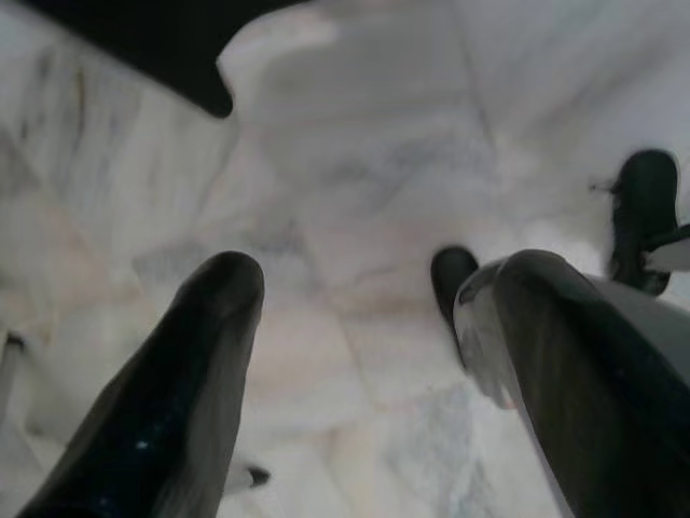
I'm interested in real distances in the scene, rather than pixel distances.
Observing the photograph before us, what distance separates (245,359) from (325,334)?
0.54 m

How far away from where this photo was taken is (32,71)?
1.955ft

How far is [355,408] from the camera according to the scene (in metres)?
0.64

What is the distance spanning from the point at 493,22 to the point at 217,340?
1.955 feet

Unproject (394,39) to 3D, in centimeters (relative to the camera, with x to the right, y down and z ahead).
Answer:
(5.7, -27.8, 55.0)

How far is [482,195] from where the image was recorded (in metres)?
0.58

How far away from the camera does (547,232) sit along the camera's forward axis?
0.58 m

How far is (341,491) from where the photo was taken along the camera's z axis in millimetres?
667

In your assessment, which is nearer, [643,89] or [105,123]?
[643,89]

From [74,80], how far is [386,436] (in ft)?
2.20

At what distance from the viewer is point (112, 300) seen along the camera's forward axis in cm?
64.5

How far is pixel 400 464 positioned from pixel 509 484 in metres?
0.16

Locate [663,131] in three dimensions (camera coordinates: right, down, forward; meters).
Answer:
(0.396, -0.161, 0.545)

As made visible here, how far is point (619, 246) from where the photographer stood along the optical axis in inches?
18.90

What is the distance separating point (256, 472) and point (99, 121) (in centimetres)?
56.7

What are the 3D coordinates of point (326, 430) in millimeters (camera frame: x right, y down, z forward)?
(-34, 256, 650)

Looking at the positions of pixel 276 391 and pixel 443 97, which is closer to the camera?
pixel 443 97

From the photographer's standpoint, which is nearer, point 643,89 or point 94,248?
point 643,89

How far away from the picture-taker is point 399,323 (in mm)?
612

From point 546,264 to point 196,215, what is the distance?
582 millimetres

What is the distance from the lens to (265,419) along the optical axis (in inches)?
25.79
